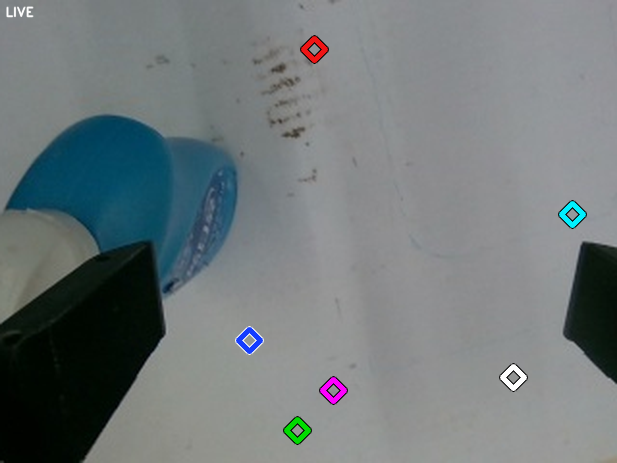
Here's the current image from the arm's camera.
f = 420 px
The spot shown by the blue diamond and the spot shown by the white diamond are twenty-one centimetres apart.
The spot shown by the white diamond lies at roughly thirty-two centimetres from the camera.
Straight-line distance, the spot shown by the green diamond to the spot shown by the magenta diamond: four centimetres.
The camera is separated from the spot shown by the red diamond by twenty-nine centimetres.
